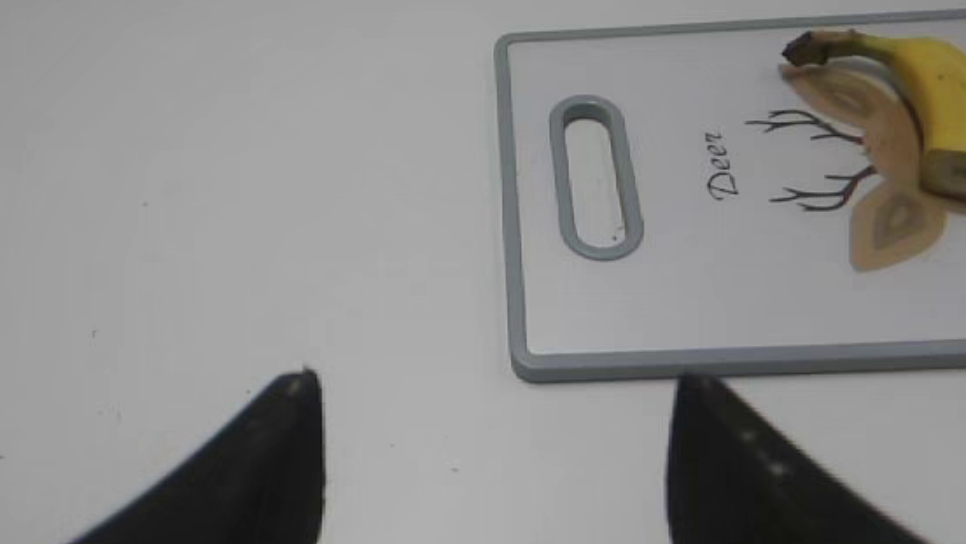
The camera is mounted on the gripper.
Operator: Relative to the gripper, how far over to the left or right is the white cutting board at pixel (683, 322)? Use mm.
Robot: 87 mm to the right
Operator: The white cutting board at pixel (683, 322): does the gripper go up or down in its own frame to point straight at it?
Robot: down
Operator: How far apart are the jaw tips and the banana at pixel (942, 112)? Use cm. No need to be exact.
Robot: 38 cm
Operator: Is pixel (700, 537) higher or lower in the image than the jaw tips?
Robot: lower
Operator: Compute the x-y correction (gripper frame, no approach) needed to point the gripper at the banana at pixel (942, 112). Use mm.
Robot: 218 mm to the right; 30 mm down
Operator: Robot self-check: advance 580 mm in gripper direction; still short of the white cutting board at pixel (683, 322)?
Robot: no
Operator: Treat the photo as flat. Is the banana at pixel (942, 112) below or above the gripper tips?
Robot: above
